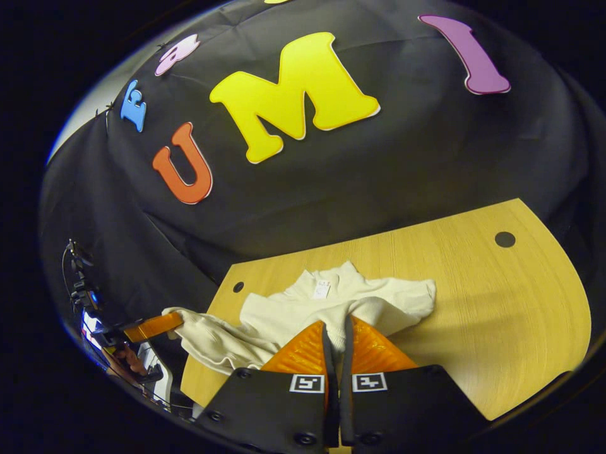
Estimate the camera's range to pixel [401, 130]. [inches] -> 14.6 inches.
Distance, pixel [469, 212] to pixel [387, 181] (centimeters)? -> 27.9 centimeters.
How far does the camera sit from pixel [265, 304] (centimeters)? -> 54.8 centimeters.
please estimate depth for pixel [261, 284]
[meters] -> 0.680 meters.
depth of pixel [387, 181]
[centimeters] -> 46.9 centimeters.
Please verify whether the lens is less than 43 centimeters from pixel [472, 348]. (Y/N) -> Y.
